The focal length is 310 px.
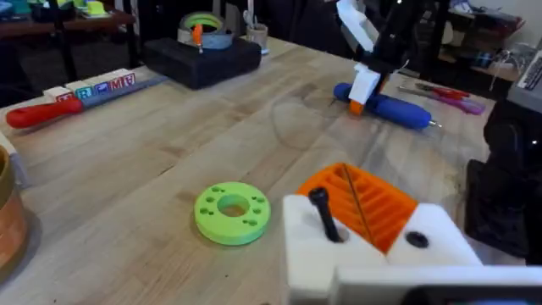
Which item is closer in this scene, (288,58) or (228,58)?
(228,58)

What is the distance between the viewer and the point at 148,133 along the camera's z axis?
1.638 feet

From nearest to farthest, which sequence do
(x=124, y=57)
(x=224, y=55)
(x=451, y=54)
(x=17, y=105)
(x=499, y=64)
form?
1. (x=17, y=105)
2. (x=224, y=55)
3. (x=499, y=64)
4. (x=451, y=54)
5. (x=124, y=57)

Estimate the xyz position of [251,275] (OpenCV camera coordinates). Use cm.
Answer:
(-1.8, 12.2, 31.4)

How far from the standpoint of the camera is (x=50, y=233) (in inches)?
12.85

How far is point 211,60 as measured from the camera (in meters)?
0.646

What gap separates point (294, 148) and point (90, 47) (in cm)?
341.9

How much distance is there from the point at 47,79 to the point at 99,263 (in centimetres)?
282.8

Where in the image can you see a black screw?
(324, 211)

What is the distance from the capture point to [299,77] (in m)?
0.790

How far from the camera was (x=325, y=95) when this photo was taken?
2.343ft

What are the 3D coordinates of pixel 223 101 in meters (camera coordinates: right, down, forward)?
(-0.092, -0.110, 0.625)

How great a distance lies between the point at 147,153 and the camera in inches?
17.95

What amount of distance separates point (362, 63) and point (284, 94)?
17.9cm

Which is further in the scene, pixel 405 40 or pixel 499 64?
pixel 499 64

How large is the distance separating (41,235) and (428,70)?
59.18 inches

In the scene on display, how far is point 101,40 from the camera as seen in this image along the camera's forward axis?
128.80 inches

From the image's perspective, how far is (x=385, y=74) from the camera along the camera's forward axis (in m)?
0.596
